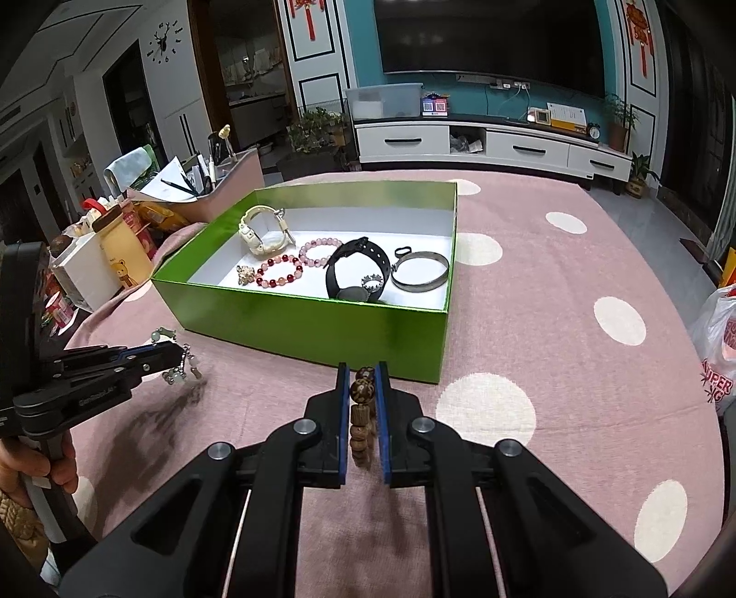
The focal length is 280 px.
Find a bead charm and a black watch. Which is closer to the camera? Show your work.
Bead charm: pixel (313, 262), depth ≈ 32.0 cm
Black watch: pixel (364, 293), depth ≈ 26.3 cm
Compare the depths: 26.3 < 32.0
Answer: black watch
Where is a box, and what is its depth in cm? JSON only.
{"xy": [325, 330], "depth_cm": 18.3}
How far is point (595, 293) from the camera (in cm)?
22.8
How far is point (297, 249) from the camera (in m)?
0.353
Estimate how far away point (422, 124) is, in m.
1.486
